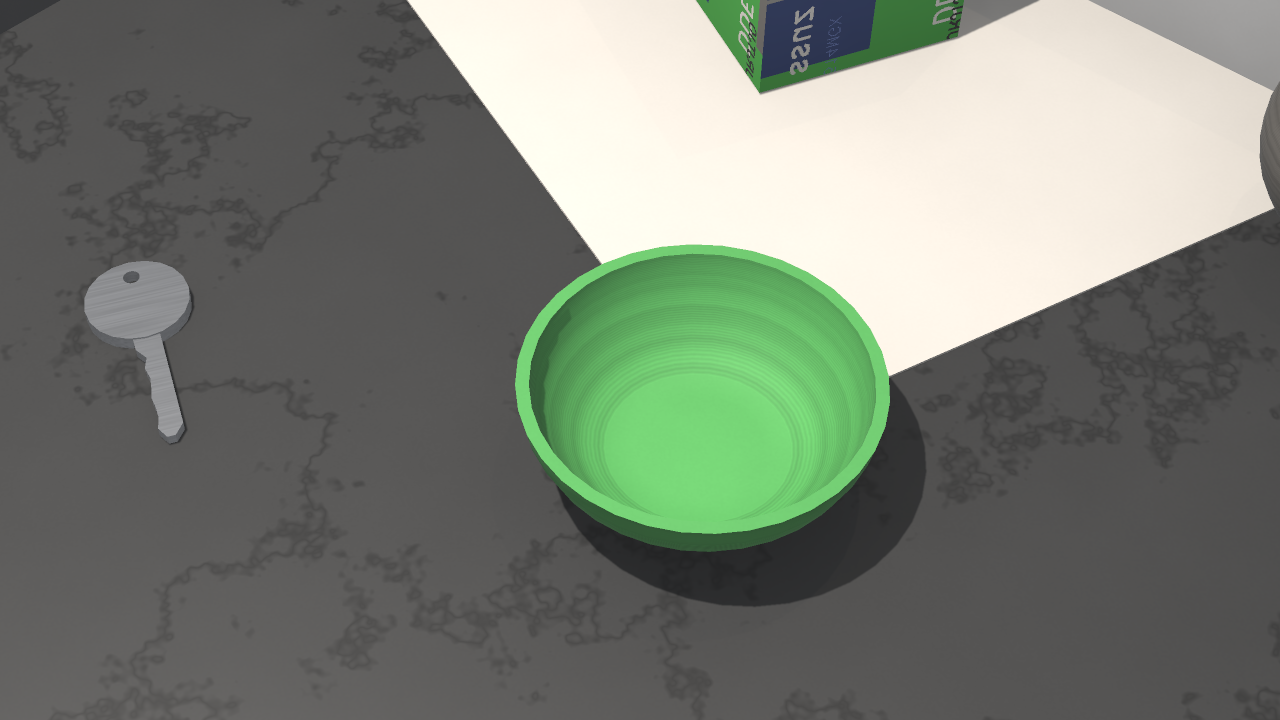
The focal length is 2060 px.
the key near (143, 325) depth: 49.1 cm
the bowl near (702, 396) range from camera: 47.9 cm
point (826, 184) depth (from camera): 53.0 cm
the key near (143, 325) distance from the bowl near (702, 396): 13.4 cm
